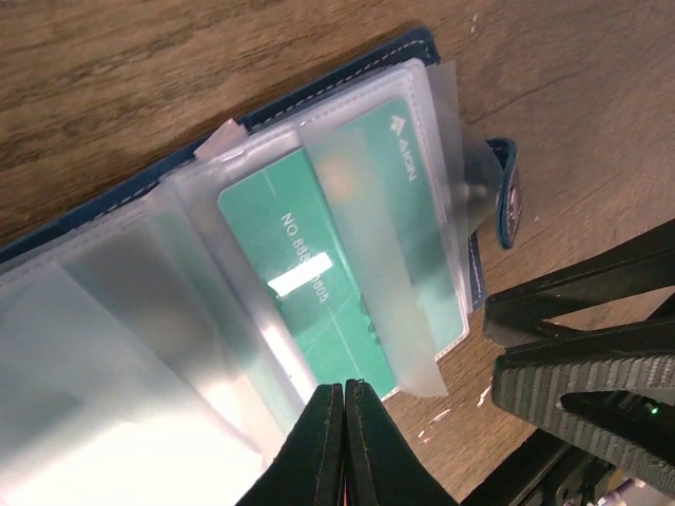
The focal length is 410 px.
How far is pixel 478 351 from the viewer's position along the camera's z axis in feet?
0.598

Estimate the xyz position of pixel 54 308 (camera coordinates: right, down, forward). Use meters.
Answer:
(-0.058, 0.010, 0.082)

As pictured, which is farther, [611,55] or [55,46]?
[611,55]

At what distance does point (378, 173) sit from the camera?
4.16 inches

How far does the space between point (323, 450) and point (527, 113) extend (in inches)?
5.39

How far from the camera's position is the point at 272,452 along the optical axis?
121 millimetres

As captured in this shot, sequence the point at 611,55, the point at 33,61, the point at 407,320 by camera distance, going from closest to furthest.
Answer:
the point at 33,61
the point at 407,320
the point at 611,55

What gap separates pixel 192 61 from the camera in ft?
0.284

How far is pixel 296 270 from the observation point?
0.102 m

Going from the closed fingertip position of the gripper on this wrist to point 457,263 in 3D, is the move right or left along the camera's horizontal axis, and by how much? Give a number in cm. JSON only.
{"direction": "right", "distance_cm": 3.7}

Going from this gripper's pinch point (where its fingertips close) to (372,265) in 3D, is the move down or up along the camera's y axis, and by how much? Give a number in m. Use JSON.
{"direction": "up", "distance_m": 0.032}

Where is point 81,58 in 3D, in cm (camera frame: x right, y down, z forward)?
(-4.9, -3.7, 7.7)

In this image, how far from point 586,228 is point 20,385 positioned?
22.1cm

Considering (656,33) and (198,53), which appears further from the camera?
(656,33)

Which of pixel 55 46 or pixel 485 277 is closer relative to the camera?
pixel 55 46

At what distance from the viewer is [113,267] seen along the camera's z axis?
0.280ft

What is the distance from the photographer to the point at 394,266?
118 millimetres

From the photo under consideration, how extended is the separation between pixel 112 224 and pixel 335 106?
2.16 inches

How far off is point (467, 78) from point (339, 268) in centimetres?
7.3

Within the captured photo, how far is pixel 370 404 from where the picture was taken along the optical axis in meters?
0.079

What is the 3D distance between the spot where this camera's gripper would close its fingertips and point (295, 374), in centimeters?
2.3

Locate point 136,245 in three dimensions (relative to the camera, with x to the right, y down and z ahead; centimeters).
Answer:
(-4.3, -0.2, 8.6)

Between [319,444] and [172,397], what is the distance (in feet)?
0.165

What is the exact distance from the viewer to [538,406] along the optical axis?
96 millimetres

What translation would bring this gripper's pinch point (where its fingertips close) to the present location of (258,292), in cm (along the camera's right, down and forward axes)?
(-2.1, -2.6, 0.5)

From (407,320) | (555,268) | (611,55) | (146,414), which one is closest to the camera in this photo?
(146,414)
